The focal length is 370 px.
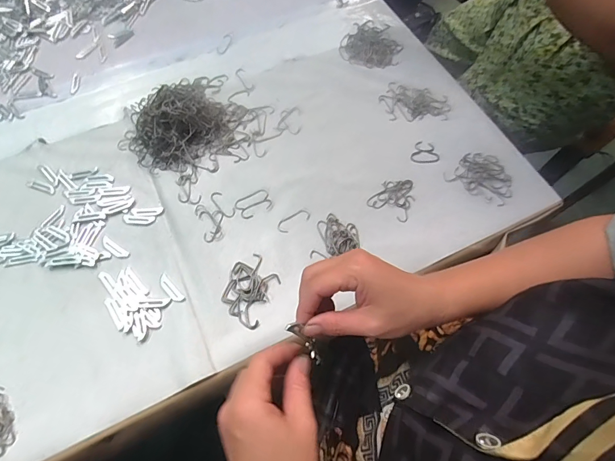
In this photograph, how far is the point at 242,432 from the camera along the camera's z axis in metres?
0.26

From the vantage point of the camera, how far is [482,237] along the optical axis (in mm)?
465

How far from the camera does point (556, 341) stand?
0.24 m

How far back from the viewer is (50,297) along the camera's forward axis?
41.3cm

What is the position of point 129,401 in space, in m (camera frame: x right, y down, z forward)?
(-0.180, 0.173, 0.373)

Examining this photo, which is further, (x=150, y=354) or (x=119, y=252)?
(x=119, y=252)

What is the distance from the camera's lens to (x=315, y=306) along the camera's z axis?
0.30m

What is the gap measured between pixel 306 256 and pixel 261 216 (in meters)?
0.08

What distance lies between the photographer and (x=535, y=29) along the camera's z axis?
61.8 centimetres

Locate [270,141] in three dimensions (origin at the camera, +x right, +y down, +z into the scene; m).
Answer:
(-0.052, -0.123, 0.509)

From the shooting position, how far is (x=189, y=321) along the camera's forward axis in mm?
409

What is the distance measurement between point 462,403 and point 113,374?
0.33 m

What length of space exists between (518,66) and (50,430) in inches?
32.55

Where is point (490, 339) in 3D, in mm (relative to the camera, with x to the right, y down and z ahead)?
(125, 75, 263)

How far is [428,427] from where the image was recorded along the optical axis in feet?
0.81

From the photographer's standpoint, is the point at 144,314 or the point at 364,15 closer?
the point at 144,314

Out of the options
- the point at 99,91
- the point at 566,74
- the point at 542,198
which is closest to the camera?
the point at 542,198

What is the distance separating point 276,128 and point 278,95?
2.40 inches

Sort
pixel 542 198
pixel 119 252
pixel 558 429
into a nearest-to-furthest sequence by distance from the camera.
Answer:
pixel 558 429 < pixel 119 252 < pixel 542 198

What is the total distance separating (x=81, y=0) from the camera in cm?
60.3

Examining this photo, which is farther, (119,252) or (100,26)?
(100,26)

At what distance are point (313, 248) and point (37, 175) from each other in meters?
0.38

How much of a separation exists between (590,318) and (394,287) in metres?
0.12
